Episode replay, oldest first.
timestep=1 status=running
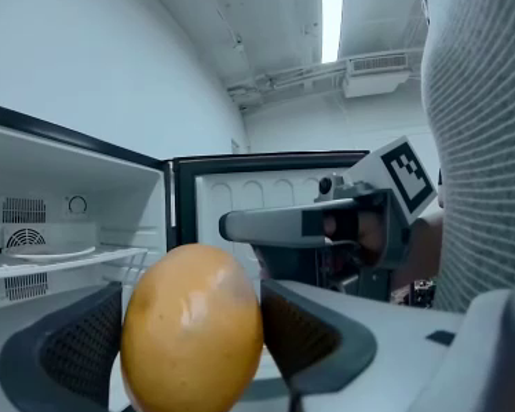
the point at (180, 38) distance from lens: 1878mm.
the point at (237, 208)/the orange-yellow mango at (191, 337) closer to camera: The orange-yellow mango at (191, 337).
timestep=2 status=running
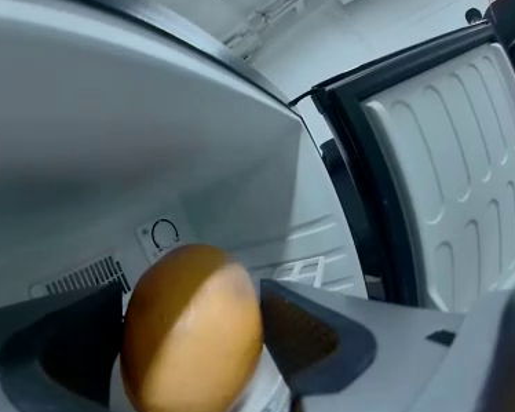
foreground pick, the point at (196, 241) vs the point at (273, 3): The point at (196, 241).
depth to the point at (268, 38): 3490mm.
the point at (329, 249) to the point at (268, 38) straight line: 4678mm.
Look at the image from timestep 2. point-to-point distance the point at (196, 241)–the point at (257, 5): 3892mm.
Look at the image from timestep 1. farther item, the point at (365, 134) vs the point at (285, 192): The point at (365, 134).
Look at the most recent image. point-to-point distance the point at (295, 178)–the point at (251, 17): 3896mm.
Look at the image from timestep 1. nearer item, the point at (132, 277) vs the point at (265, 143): The point at (132, 277).
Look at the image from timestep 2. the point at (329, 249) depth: 259mm.
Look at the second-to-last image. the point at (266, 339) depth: 116mm.
